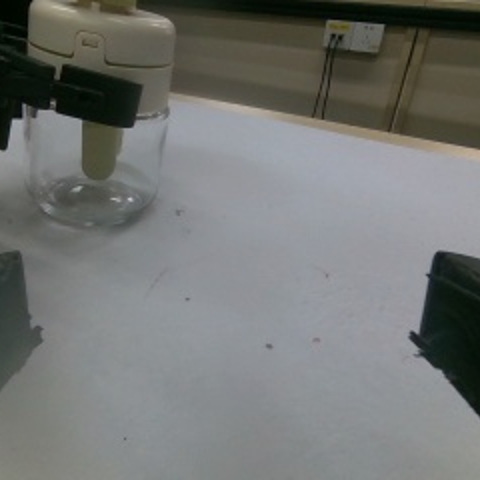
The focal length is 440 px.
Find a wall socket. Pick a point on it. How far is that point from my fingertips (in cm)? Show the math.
Where the fingertips would meet: pixel (219, 265), depth ≈ 11.2 cm
Wall socket: pixel (361, 35), depth ≈ 131.3 cm
Ahead = object depth - fingertip depth = 131.3 - 11.2 = 120.1 cm
Right of the fingertips ≈ 52.5 cm
Down from the fingertips ≈ -62.8 cm
Straight-line distance = √(ahead² + right² + down²) = √(120.1² + 52.5² + (-62.8)²) = 145.3 cm
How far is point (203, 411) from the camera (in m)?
0.16
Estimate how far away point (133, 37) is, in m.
0.21
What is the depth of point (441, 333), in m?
0.08
